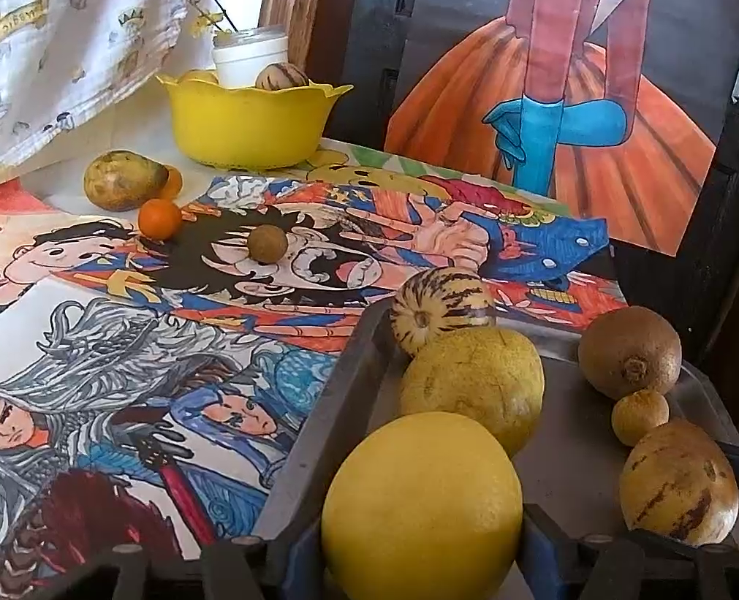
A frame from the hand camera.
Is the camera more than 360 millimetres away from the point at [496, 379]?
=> No.
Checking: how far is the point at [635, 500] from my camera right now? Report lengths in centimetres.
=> 16.7 centimetres.
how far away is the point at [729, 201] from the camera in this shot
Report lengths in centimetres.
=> 87.5 centimetres.
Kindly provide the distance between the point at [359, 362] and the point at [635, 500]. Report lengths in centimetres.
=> 13.3 centimetres.
